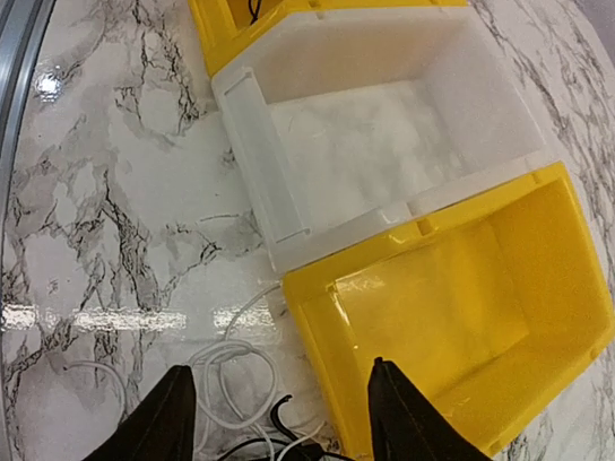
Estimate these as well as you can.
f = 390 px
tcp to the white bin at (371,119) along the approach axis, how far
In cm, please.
20.2 centimetres
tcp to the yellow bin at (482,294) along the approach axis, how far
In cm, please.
12.0 centimetres
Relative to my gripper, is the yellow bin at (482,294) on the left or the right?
right
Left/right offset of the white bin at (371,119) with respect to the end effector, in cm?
6.5 centimetres right
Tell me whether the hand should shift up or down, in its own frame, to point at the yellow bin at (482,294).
down
